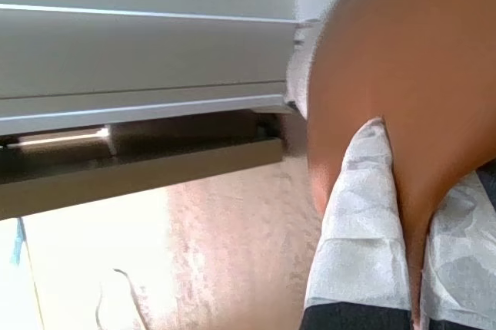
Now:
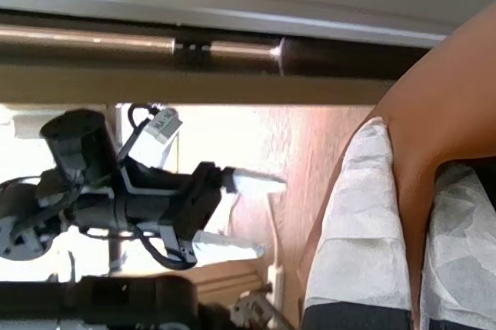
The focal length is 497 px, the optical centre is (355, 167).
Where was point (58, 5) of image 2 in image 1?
out of view
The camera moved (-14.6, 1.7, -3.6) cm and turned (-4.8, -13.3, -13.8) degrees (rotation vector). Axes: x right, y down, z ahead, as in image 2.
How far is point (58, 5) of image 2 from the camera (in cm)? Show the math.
In image 1: out of view, so can't triangulate
Depth ≈ 46.3 cm
